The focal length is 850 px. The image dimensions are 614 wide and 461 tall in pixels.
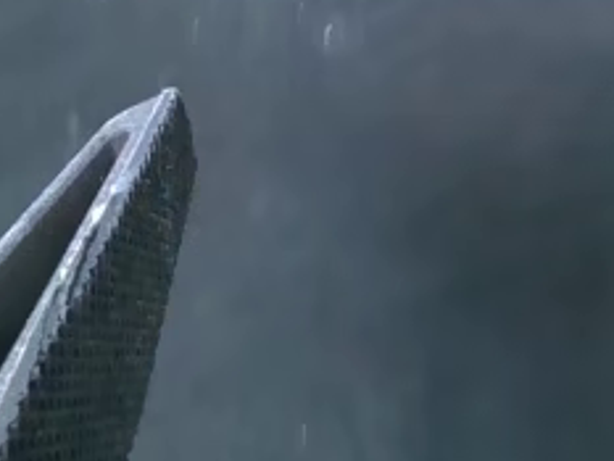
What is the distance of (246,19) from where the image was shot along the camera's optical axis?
387 mm

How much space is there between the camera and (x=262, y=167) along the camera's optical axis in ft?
1.178

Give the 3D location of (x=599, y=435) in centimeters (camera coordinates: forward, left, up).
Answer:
(30.3, -10.6, -7.4)

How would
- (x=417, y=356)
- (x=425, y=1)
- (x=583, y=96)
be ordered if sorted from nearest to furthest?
(x=417, y=356)
(x=583, y=96)
(x=425, y=1)

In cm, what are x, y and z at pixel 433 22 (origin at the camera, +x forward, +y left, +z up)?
(37.3, -5.7, 9.3)

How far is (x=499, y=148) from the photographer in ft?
1.137

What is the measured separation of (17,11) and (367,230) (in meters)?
0.197

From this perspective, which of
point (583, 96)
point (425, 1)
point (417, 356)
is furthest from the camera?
point (425, 1)

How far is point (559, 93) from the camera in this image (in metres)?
0.351

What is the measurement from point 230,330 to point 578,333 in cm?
13.2

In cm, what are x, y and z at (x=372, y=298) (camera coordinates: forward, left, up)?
(33.3, -2.6, -2.6)

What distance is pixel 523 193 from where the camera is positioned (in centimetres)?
33.8

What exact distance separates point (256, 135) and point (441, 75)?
0.083m

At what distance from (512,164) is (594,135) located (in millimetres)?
38

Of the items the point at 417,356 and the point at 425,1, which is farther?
the point at 425,1

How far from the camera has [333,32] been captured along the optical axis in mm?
378

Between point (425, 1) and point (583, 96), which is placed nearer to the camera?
point (583, 96)

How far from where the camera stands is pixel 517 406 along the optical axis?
1.020ft

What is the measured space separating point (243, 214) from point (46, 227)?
25.5cm

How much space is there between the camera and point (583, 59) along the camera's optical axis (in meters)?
0.356

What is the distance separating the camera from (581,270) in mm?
324

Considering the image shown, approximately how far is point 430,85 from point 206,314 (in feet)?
0.434
